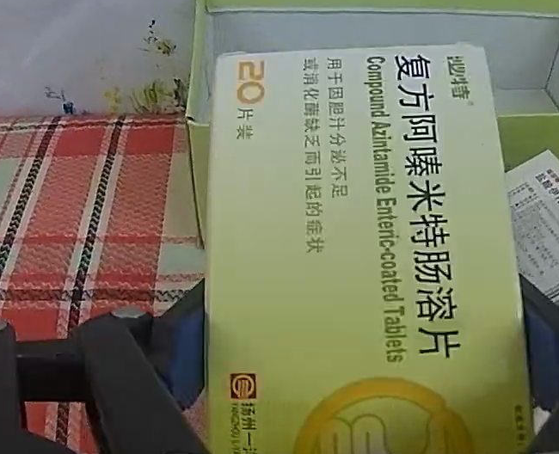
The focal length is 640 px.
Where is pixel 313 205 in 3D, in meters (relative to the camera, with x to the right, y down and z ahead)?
(0.007, -0.004, 0.127)

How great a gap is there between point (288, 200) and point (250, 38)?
12.70 inches

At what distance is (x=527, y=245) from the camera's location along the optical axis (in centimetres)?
26.8

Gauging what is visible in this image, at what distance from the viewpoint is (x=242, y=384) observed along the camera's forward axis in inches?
4.82

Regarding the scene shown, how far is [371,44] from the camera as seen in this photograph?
0.432m

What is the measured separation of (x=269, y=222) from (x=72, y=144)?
1.063 ft

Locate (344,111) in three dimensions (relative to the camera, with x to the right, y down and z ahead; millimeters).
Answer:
(13, -24, 130)

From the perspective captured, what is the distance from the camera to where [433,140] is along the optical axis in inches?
4.98

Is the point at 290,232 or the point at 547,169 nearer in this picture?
the point at 290,232

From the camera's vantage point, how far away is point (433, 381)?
4.64 inches

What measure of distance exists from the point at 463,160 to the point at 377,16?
1.056 feet

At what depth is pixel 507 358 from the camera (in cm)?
11.6

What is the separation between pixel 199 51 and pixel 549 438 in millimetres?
316

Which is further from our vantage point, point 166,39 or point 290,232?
point 166,39

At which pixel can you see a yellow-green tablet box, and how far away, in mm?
(366, 236), 124 mm

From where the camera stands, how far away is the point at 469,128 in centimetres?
12.7

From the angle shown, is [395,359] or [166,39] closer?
[395,359]

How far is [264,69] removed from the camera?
0.137 m
